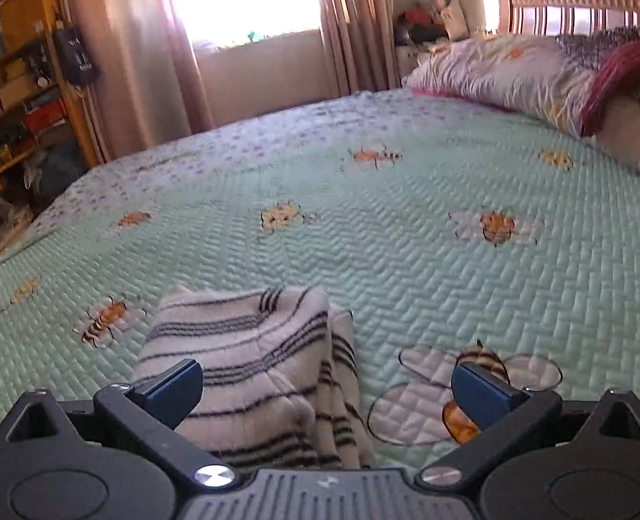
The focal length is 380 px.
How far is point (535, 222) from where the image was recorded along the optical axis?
50.0cm

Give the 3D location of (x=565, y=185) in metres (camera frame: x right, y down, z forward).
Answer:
(0.440, -0.138, 0.579)

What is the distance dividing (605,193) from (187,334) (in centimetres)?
68.2

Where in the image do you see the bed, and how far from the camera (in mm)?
(433, 256), 476 mm

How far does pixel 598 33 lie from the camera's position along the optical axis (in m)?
0.743

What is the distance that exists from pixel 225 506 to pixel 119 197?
1169mm

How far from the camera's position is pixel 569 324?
1.055 ft

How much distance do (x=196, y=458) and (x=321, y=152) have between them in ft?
3.093

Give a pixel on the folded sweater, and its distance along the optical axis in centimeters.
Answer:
(257,349), 31.3 centimeters

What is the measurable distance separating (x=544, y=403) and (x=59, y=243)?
3.468ft

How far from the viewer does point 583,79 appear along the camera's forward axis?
0.703 m

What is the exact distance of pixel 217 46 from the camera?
85.95 inches

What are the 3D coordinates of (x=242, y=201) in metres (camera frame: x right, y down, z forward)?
(-0.159, -0.119, 0.769)

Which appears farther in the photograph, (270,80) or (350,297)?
(270,80)

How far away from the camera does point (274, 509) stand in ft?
0.154

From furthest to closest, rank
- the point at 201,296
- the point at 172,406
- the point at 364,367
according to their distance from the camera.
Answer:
the point at 201,296
the point at 364,367
the point at 172,406

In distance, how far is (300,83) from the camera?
2.372m

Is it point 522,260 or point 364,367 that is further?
point 522,260

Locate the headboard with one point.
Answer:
[614, 3]

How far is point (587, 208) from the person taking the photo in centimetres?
50.2
